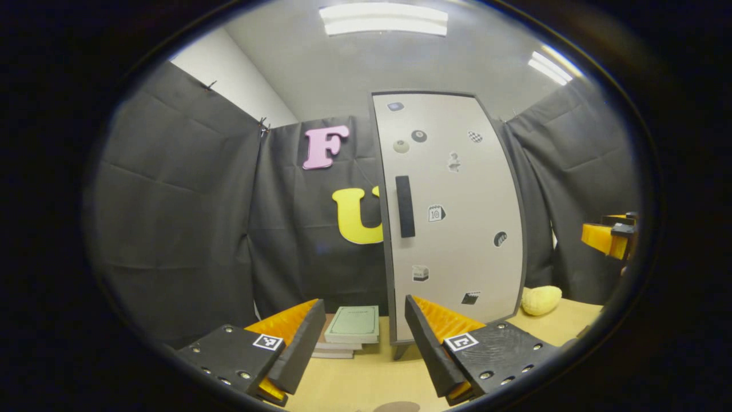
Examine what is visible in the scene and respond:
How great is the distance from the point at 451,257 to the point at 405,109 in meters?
0.502

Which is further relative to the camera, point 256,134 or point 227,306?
point 256,134

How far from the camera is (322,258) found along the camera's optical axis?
3.022ft

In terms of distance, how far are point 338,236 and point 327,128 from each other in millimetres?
816

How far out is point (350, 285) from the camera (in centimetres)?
88.3

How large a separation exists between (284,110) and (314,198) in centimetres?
210.6

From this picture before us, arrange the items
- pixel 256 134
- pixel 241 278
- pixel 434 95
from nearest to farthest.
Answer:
pixel 434 95
pixel 241 278
pixel 256 134

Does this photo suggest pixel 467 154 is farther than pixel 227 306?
No

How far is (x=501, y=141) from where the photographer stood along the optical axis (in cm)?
41.8

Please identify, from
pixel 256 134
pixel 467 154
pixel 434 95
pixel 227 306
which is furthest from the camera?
pixel 256 134

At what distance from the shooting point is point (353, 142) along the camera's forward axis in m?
1.089

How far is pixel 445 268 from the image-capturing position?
0.395m

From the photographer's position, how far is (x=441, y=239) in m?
0.408

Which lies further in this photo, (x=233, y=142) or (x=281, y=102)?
(x=281, y=102)

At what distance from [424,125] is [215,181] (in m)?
0.990

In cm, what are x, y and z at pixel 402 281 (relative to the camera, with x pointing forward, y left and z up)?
(40.5, -9.1, -20.3)

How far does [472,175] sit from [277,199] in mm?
982

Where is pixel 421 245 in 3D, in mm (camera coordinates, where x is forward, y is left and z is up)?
(413, -134, -101)

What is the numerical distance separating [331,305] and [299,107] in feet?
9.534

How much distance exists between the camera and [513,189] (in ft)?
1.307

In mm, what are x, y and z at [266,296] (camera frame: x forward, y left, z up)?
(853, 586, -596)

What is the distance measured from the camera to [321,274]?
2.982ft

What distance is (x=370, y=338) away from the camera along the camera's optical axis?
0.454m
